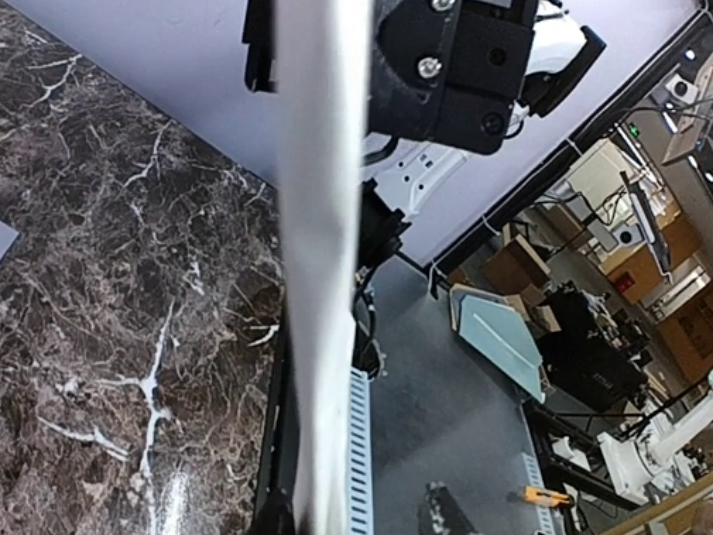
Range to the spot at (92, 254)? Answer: 397 mm.
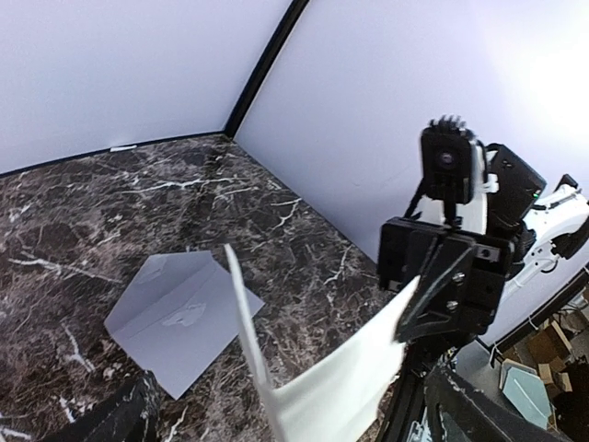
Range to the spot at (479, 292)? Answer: 193 mm.
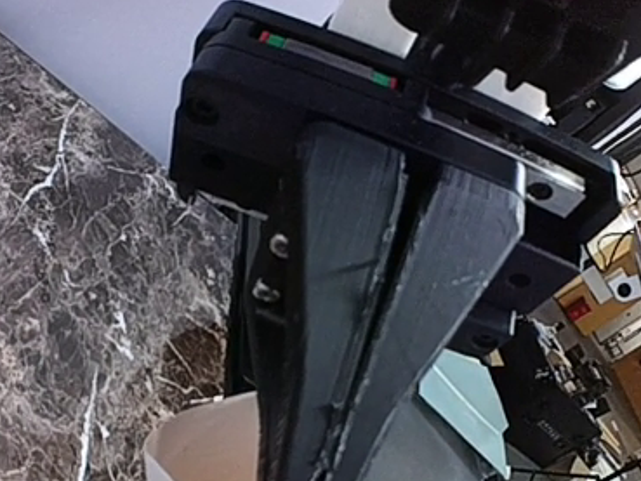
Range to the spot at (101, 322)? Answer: 426 mm.
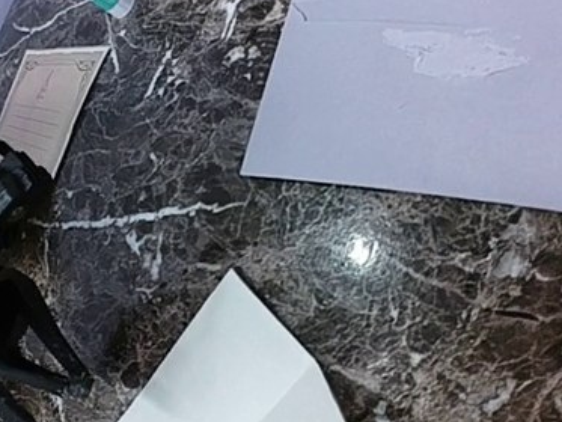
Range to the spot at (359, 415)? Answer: 200 mm.
